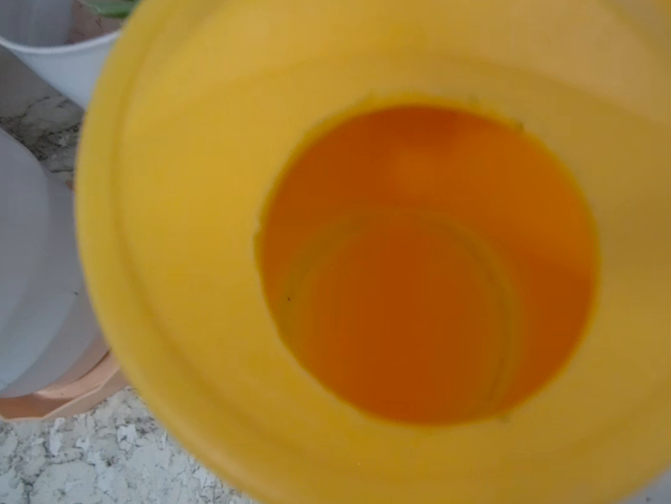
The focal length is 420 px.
How far would I have to move to get from the spot at (36,70) to the spot at (57,284) in a straight line?
[1] 8 centimeters
[2] 14 centimeters
[3] 25 centimeters
=> [1]
Depth reading at the spot at (36,70)?
[1] 37 centimeters
[2] 12 centimeters
[3] 25 centimeters
[4] 17 centimeters
=> [4]
Depth to the spot at (102,410), please.
[1] 23 centimeters
[2] 11 centimeters
=> [1]
Tell me the distance from the viewpoint to the spot at (56,399).
[1] 15 centimeters
[2] 23 centimeters
[3] 10 centimeters
=> [2]
Is the spot at (29,235) at a shallower depth than the spot at (65,138)?
[1] No
[2] Yes
=> [2]
Distance of the spot at (78,365) from the lens?
[1] 68 centimeters
[2] 32 centimeters
[3] 22 centimeters
[4] 47 centimeters
=> [3]
